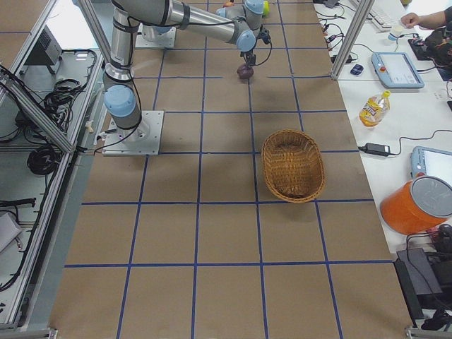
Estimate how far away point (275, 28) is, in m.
1.63
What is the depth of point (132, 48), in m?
1.00
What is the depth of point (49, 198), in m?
1.78
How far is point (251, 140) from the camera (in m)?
1.21
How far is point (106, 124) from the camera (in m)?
1.26
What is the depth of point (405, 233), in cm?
104.9
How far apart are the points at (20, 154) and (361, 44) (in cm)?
252.9
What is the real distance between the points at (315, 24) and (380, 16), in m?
0.51
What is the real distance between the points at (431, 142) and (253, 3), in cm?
108.2
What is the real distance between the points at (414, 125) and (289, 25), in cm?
93.4
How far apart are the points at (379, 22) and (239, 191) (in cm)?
157.9
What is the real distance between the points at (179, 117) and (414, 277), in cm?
115.4
